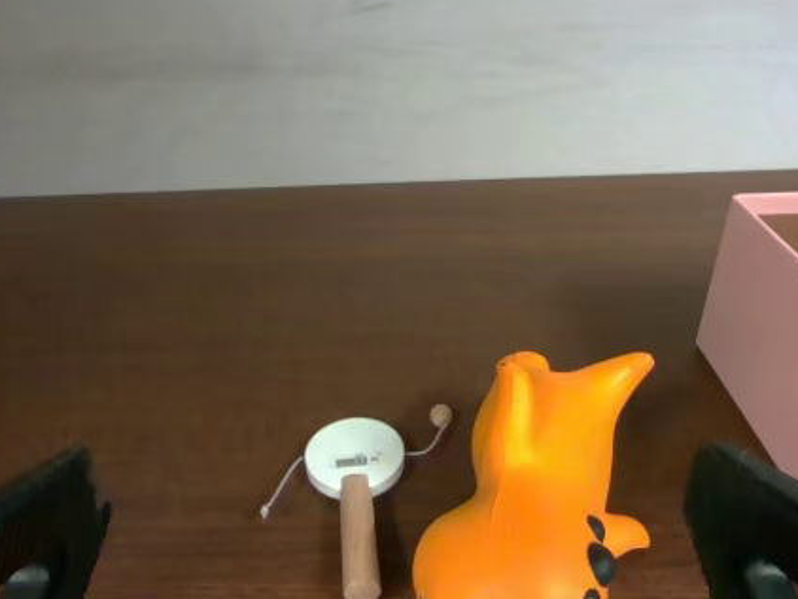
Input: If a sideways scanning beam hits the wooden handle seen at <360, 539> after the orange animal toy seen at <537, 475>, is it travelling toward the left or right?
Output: Left.
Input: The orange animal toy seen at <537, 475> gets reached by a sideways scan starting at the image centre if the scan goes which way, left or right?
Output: Right.
